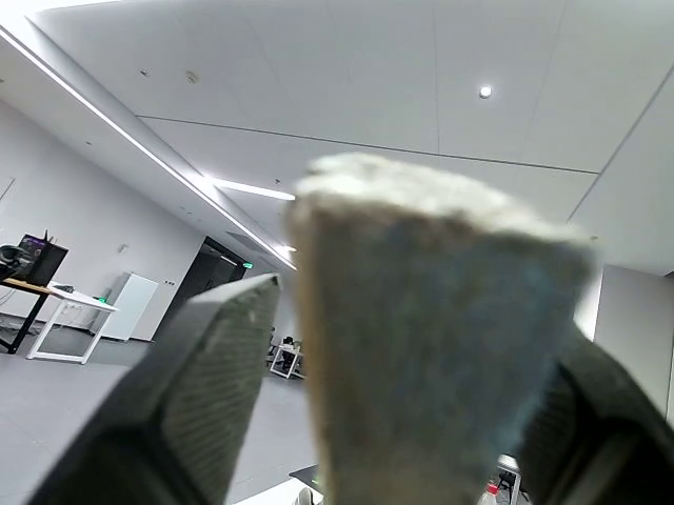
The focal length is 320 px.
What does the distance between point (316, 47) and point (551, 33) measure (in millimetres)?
1089

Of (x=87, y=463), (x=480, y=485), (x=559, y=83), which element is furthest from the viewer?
(x=559, y=83)

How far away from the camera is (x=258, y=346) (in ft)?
0.255

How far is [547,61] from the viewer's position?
54.79 inches

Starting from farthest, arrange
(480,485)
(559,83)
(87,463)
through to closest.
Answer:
(559,83), (480,485), (87,463)

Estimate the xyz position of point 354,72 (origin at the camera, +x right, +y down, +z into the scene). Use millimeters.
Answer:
(34, -1077, 1744)

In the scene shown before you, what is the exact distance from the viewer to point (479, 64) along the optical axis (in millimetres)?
1500

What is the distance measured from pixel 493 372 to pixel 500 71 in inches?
72.77

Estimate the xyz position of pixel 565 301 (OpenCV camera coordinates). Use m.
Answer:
(0.037, 0.006, 0.055)

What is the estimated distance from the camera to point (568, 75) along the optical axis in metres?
1.416

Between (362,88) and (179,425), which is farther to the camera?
(362,88)

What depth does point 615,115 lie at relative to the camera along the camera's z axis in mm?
1502

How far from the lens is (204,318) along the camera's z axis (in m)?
0.065

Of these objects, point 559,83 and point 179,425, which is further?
point 559,83

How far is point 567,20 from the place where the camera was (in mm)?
1228

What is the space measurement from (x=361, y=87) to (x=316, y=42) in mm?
323

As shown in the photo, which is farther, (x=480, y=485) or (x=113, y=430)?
(x=480, y=485)

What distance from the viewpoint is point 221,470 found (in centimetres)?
6.4

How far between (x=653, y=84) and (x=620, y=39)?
27.4 cm

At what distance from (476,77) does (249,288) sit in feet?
6.131

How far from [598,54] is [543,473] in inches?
72.45

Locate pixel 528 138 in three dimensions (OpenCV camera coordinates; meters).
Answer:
(1.001, -0.728, 1.778)

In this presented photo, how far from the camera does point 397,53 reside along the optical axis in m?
1.571
